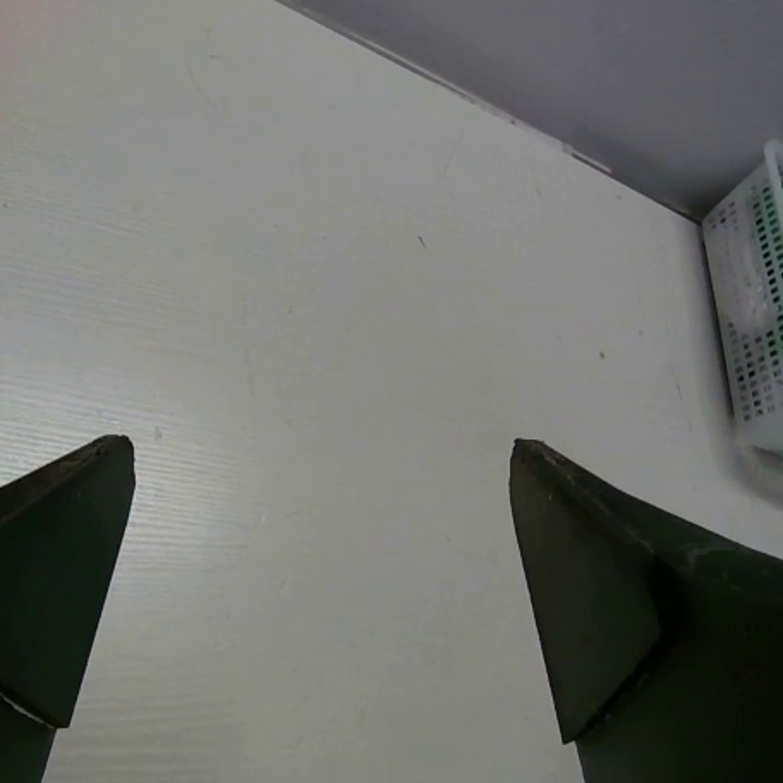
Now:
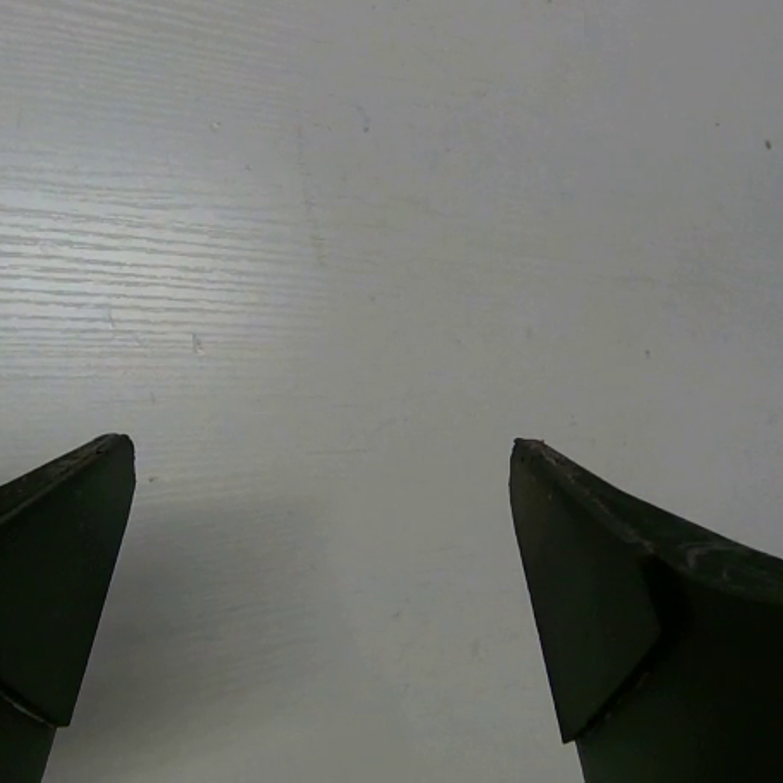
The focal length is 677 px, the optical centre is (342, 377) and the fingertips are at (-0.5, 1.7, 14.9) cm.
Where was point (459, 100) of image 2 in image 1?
[358, 301]
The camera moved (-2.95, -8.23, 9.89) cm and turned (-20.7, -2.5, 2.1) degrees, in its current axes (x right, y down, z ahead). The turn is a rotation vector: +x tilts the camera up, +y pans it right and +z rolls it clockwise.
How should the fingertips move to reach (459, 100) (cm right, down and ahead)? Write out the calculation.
Same point in image 1: (358, 301)
Lens distortion: small
Corrected for the turn = (358, 301) rotated by (20.7, 2.5, -2.1) degrees = (384, 29)
Disparity in x = 384 − 459 = -75 px
Pixels from centre = 384 − 342 = 42 px
Depth = (focal length × move right − pixels from centre × move ahead) ÷ disparity = (677 × (-2.95) − 42 × 9.89) ÷ (-75) = (-1997.15 − 415.38) ÷ (-75) = -2412.53 ÷ (-75) = 32.2 cm
Right of the camera = (x − centre x) × depth ÷ focal length = (459 − 342) × 32.2 ÷ 677 = 5.6 cm
Down from the camera = (y − centre y) × depth ÷ focal length = (100 − 377) × 32.2 ÷ 677 = -13.2 cm
From the fingertips = (right, down, depth) − fingertips = (5.6, -13.2, 32.2) − (-0.5, 1.7, 14.9) = (6.1, -14.9, 17.3) cm
Between the fingers? no
